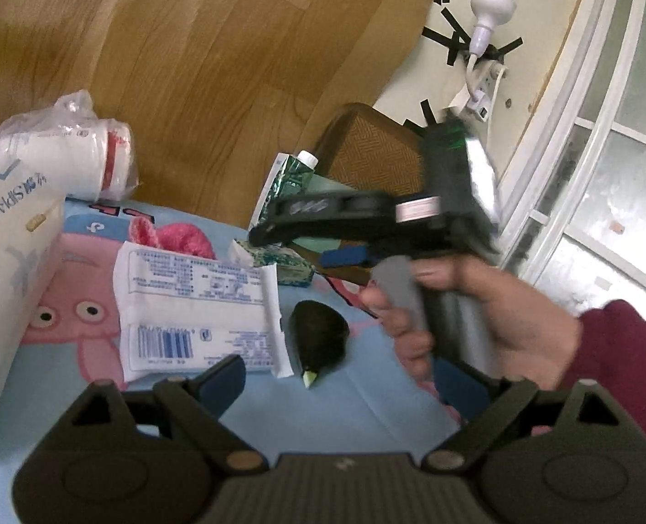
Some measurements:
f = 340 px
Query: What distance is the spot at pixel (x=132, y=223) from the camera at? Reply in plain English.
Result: Approximately 18 centimetres.
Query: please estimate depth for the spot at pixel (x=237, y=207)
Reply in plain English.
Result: It's about 48 centimetres away.
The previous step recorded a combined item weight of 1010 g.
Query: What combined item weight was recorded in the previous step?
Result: 1010 g
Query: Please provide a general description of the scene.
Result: A hand in a dark red sleeve holds a dark handheld device above a light blue surface decorated with a pink cartoon character. Several packaged items lie on the surface, including a white packet with blue print, and a wooden-looking floor is visible behind it. Dark gripper fingers appear along the bottom edge of the photo.
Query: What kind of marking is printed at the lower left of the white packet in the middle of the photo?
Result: A blue barcode is printed there.
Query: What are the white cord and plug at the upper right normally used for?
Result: Supplying electrical power
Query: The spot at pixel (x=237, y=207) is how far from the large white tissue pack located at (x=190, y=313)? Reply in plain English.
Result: The distance is about 33 centimetres.
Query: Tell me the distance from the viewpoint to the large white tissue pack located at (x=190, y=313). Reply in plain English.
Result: I'd estimate 17 centimetres.
